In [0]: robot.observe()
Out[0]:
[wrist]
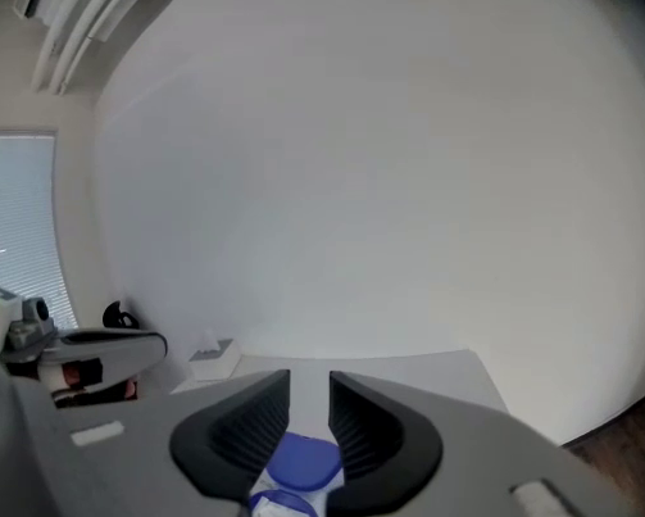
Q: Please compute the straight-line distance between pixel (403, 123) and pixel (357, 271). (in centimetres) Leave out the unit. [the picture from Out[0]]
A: 31.7
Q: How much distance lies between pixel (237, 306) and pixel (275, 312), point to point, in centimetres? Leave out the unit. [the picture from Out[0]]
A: 12.9
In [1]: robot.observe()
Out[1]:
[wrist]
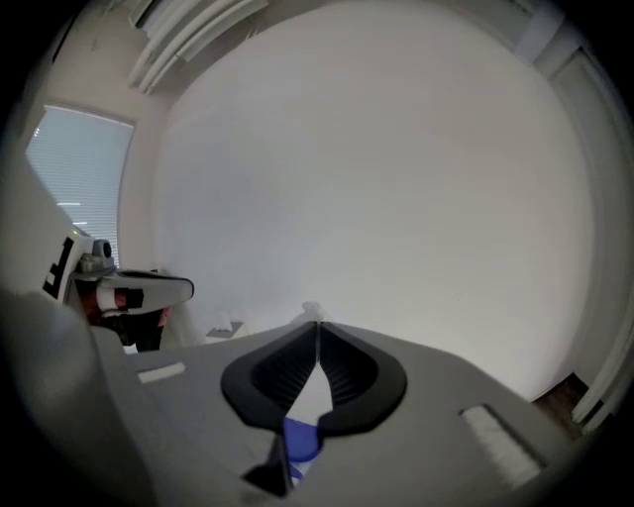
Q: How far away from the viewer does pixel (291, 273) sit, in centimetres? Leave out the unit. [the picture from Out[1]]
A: 43.5
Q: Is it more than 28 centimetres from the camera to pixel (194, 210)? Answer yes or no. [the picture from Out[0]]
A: Yes
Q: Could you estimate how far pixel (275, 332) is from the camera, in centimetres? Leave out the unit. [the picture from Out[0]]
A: 50.5
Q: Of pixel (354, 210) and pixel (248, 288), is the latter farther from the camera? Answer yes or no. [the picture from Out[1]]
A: Yes
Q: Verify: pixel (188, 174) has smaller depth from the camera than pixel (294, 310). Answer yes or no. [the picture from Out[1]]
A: No
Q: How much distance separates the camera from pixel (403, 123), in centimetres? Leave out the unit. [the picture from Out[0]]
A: 33.5
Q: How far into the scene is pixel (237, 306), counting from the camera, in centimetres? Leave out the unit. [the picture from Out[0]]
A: 52.3
